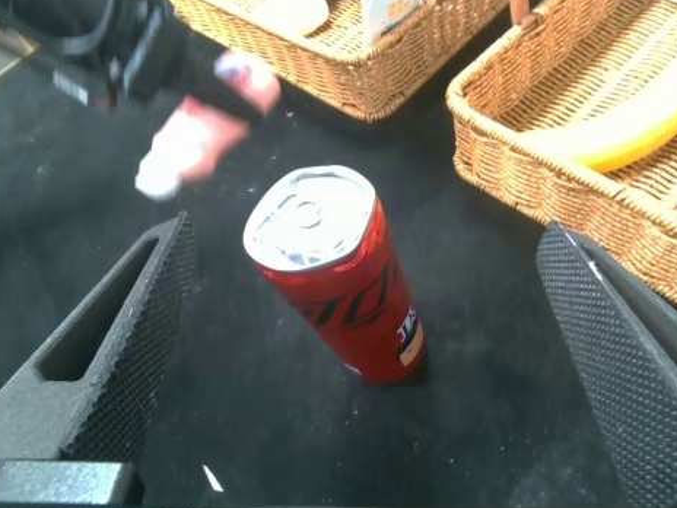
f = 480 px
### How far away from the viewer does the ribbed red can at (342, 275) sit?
7.5 inches

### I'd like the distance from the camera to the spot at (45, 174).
20.5 inches

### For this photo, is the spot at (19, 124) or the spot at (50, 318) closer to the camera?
the spot at (50, 318)

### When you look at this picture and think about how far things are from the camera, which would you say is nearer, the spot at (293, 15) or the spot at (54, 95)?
the spot at (293, 15)

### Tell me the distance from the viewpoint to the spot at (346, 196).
7.7 inches

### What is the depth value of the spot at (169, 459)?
12.3 inches

